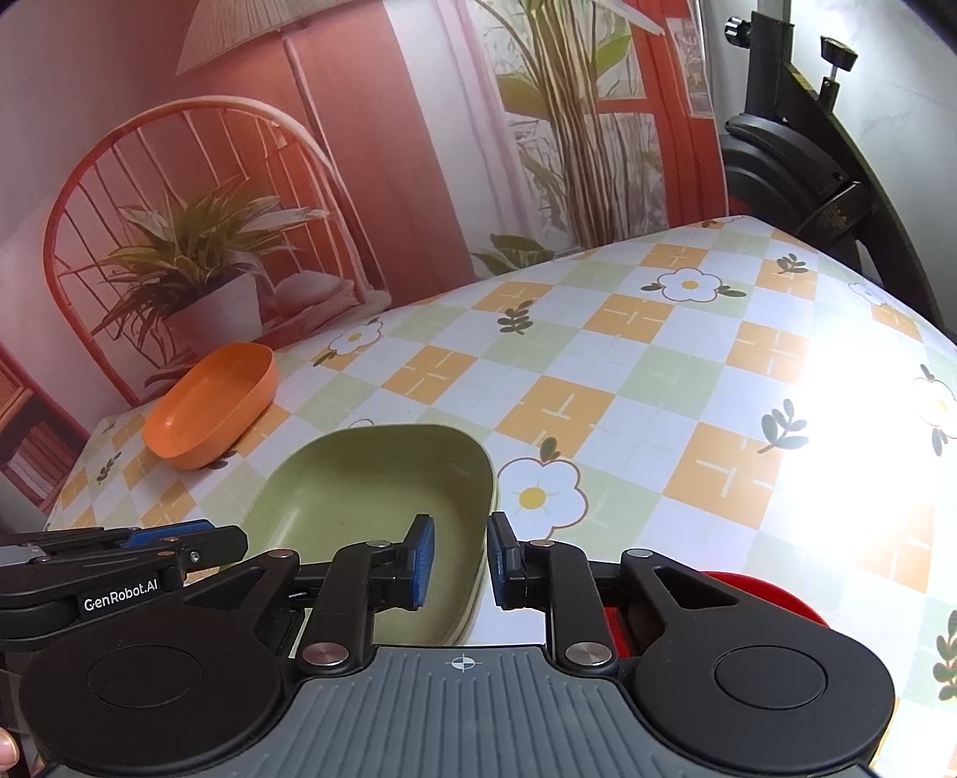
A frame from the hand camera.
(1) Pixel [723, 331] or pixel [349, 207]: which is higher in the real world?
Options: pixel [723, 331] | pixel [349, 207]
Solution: pixel [349, 207]
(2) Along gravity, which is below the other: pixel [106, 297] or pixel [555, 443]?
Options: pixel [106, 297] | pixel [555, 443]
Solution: pixel [555, 443]
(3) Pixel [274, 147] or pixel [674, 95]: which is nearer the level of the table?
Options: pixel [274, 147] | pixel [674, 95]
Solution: pixel [674, 95]
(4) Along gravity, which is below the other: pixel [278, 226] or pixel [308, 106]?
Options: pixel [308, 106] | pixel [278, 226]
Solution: pixel [278, 226]
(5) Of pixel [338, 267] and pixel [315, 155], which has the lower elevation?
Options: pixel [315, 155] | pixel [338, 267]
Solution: pixel [338, 267]
